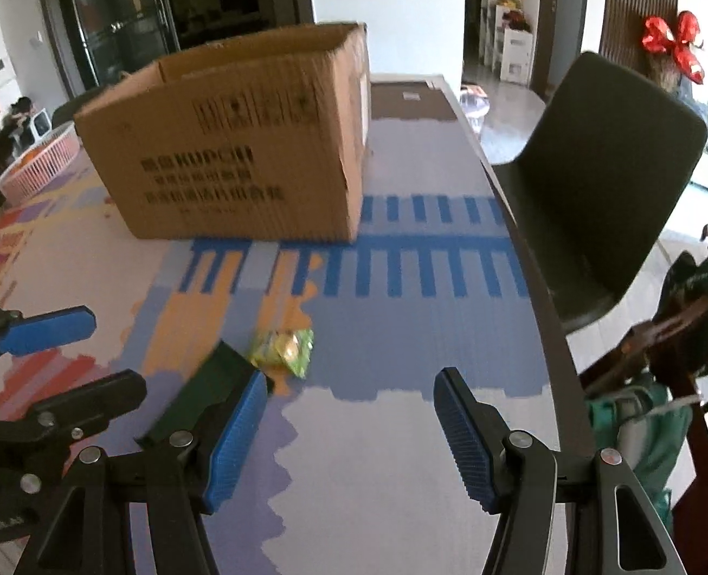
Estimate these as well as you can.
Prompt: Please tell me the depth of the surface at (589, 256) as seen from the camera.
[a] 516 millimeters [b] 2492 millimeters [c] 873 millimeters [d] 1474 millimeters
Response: [a] 516 millimeters

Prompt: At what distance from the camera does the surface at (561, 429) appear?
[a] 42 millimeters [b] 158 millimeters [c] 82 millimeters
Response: [b] 158 millimeters

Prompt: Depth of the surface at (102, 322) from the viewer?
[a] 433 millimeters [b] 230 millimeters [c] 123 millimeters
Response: [b] 230 millimeters

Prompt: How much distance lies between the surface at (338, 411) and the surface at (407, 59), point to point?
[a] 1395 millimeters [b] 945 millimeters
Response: [a] 1395 millimeters

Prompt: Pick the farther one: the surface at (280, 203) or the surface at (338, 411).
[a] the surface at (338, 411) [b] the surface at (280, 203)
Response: [b] the surface at (280, 203)

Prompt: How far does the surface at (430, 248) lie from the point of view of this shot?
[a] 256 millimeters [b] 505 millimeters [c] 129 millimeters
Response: [a] 256 millimeters

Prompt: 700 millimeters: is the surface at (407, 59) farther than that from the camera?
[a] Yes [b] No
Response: [a] Yes

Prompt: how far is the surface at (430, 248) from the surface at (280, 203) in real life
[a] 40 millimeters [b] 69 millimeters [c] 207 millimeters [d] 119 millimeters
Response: [d] 119 millimeters

